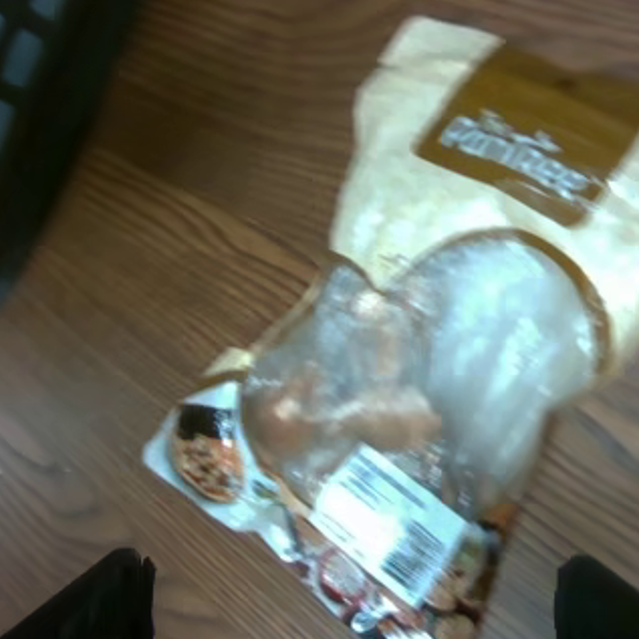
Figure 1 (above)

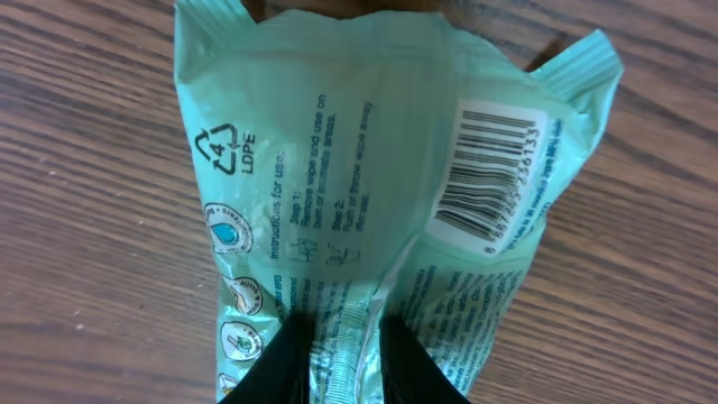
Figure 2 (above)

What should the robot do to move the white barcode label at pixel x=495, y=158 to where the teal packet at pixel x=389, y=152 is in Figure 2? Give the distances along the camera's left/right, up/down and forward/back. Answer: 2.2 cm left, 0.1 cm up, 0.1 cm back
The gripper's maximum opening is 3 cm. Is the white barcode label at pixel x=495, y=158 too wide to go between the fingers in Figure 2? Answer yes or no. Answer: no
